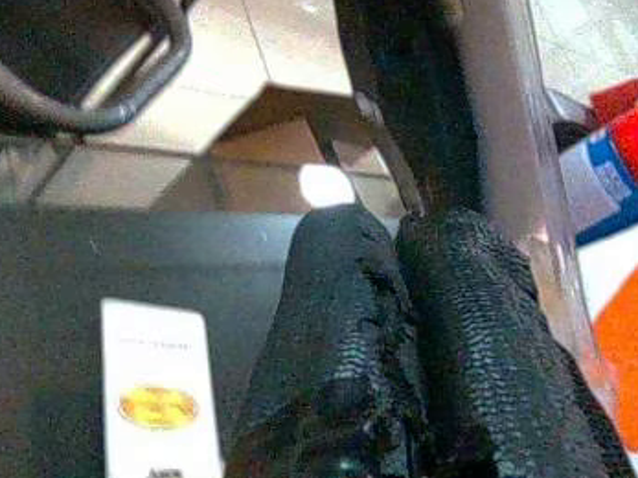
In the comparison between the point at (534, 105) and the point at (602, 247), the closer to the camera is the point at (534, 105).
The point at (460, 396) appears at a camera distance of 6.2 cm.
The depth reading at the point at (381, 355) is 6.4 cm.
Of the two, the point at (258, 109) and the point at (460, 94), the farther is the point at (258, 109).
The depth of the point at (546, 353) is 6.7 cm.
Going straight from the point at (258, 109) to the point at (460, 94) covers 75.7 cm.
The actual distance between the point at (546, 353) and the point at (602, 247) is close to 29.4 cm.
